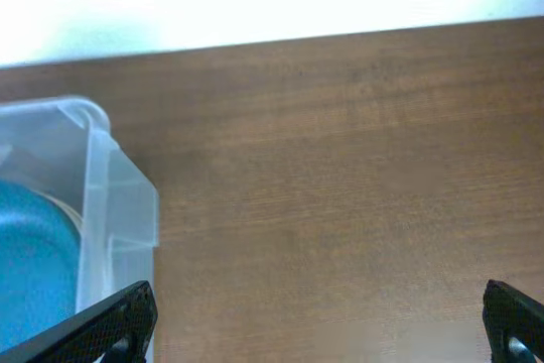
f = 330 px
How far to the left or right of where the gripper is pointing is the container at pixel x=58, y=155, in cm? Roughly is fine. Count left as positive.
+21
Where along the depth axis is the container, counting from the camera, in cm? Roughly is fine.
27
